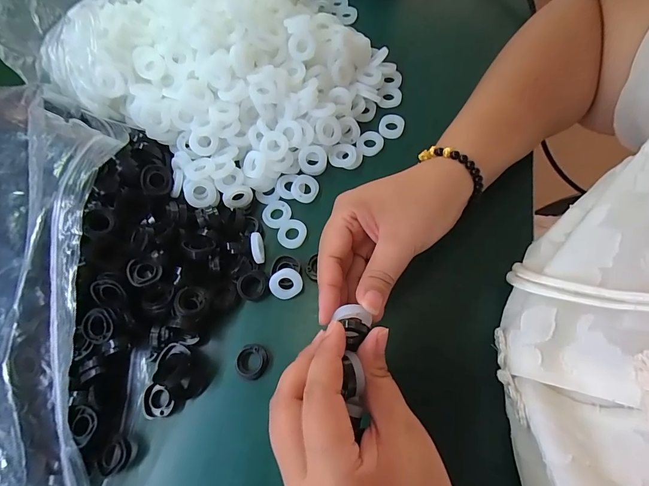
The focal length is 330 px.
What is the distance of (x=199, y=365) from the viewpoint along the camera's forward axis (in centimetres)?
26.0

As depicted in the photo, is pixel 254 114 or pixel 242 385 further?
pixel 254 114

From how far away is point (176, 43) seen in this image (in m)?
0.322

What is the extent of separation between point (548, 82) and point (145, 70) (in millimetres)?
349

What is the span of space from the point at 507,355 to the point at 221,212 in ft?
0.842

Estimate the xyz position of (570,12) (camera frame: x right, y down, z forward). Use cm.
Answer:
(20.6, -19.3, 27.9)

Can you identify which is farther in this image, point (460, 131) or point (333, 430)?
point (460, 131)

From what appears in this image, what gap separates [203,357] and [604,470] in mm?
263

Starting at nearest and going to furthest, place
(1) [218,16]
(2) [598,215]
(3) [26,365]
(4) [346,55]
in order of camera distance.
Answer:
(2) [598,215]
(3) [26,365]
(1) [218,16]
(4) [346,55]

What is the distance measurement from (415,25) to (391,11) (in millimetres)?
38

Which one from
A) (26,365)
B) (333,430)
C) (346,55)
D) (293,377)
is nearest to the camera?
(333,430)

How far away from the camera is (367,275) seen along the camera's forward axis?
0.717 feet

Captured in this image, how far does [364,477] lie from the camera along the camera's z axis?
5.71 inches

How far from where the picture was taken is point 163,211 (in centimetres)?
28.9

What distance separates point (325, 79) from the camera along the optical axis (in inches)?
13.14

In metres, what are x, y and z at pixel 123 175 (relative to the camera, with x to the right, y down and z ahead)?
(-0.174, -0.059, 0.289)

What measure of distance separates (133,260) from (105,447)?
0.137 metres

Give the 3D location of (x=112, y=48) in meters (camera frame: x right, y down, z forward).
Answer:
(-0.195, -0.180, 0.307)

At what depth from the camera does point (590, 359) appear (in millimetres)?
199

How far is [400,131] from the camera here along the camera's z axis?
13.36 inches

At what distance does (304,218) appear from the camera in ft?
1.042

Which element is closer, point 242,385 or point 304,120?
point 242,385

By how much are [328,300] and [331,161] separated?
0.536 ft
